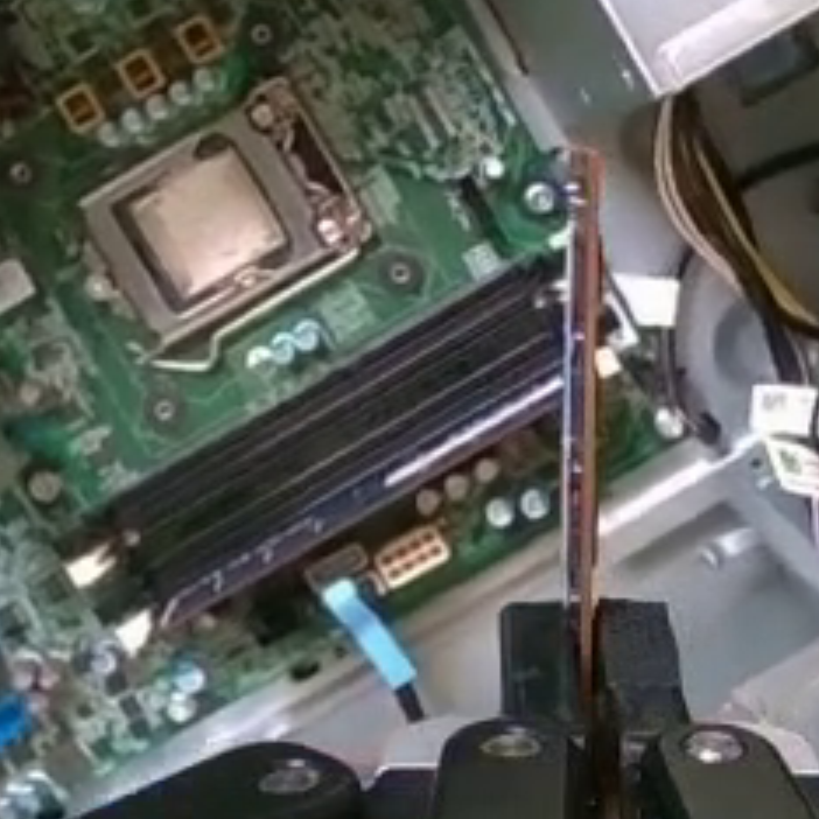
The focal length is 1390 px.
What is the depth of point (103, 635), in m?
0.38
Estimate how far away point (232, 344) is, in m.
0.38
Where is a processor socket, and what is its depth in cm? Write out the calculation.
Pixel: (243, 211)
Edges: (117, 289), (331, 157)
Size in pixels = √((331 − 117)² + (289 − 157)²) = 251 px
True size ≈ 6.8 cm
Distance = focal length × true size / size in pixels = 1390 × 6.8 / 251 = 37.7 cm
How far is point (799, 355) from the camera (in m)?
0.39
